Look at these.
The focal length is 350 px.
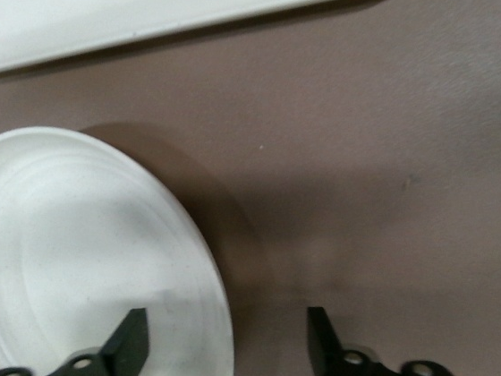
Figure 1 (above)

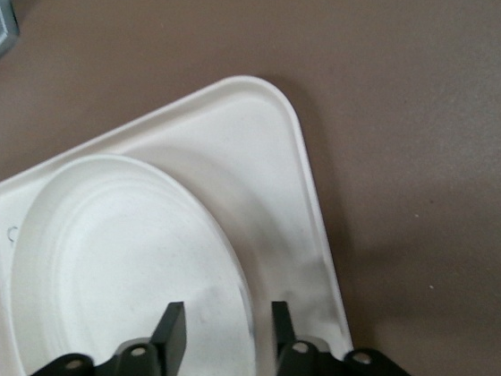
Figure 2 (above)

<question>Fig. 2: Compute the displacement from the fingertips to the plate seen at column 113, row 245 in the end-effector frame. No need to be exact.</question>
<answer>left: 7 cm, then up: 2 cm, then forward: 6 cm</answer>
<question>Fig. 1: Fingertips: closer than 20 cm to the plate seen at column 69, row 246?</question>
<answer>yes</answer>
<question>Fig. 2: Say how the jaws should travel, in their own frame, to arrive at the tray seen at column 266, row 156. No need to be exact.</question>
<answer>right: 2 cm, then up: 8 cm, then forward: 2 cm</answer>
